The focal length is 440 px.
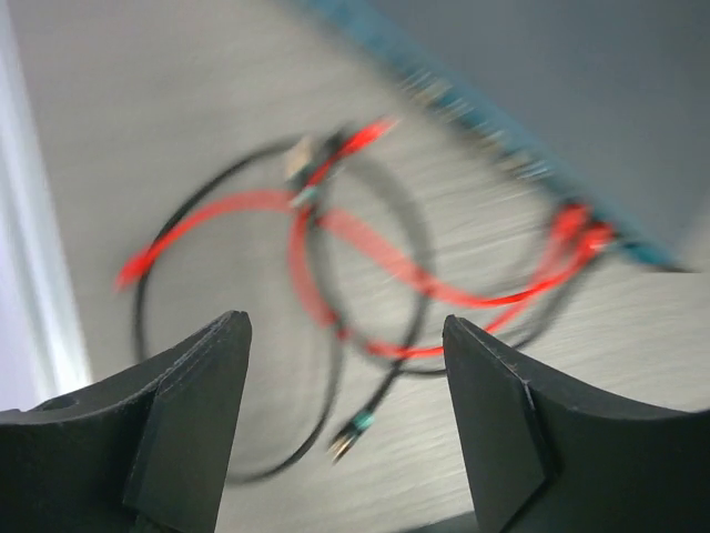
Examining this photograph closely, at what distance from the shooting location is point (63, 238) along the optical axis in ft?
1.18

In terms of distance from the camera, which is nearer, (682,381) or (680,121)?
(680,121)

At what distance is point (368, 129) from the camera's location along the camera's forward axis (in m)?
0.38

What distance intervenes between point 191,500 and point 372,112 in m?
0.34

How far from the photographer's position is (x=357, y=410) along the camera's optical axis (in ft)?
1.23

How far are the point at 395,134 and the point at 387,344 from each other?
18.2cm

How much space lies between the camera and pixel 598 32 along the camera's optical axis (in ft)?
1.15

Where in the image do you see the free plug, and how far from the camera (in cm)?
(350, 435), 37.1 cm

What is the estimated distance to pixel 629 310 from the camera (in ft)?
1.28

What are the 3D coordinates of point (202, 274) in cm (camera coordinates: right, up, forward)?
(-13.0, -0.5, 36.7)

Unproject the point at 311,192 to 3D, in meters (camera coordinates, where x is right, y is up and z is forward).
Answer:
(-0.039, 0.065, 0.374)

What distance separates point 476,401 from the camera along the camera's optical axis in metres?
0.11

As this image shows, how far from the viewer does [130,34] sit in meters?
0.37

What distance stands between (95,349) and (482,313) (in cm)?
33.0

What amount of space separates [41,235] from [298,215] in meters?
0.21

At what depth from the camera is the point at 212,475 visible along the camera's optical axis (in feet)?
0.36

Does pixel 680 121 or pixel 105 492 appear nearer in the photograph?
pixel 105 492

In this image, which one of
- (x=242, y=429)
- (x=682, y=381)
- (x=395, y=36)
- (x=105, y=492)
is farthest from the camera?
(x=682, y=381)
